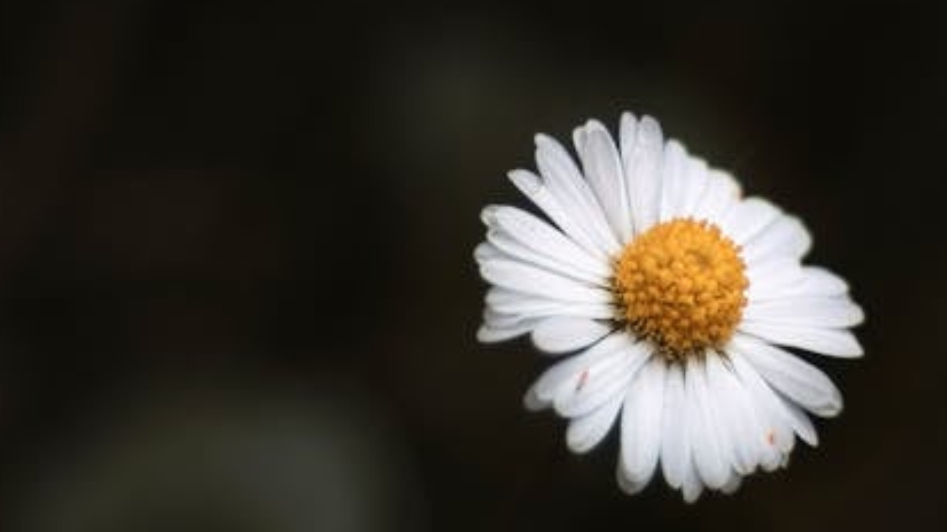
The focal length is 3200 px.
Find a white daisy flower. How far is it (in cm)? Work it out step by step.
Pixel: (663, 306)
Endpoints: (512, 173), (810, 443)
Size in pixels = sqrt((810 - 512)**2 + (443 - 173)**2) = 402 px
Actual size ~ 2.2 cm
Depth = focal length * actual size / size in pixels = 3200 * 2.2 / 402 = 17.5 cm
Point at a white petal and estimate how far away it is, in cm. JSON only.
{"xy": [643, 425], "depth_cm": 17.3}
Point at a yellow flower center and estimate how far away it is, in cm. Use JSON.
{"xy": [682, 285], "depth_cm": 17.7}
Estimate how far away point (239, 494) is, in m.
0.240
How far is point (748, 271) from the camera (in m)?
0.183
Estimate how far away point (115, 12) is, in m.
0.263
